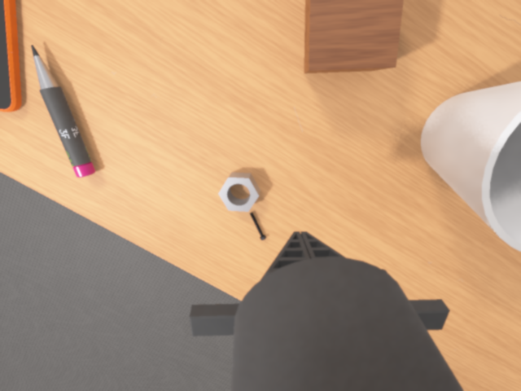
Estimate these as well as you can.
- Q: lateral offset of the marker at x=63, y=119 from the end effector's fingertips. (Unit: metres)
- Best guess: 0.154m to the left.
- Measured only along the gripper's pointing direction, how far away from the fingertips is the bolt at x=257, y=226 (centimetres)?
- 7.9cm or so.
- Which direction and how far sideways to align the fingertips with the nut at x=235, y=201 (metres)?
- From here, 0.035m to the left.
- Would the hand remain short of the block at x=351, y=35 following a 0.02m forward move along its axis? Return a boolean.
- True
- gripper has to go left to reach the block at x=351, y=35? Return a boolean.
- False
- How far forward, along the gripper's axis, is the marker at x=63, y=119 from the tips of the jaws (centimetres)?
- That'd be 9.6cm.
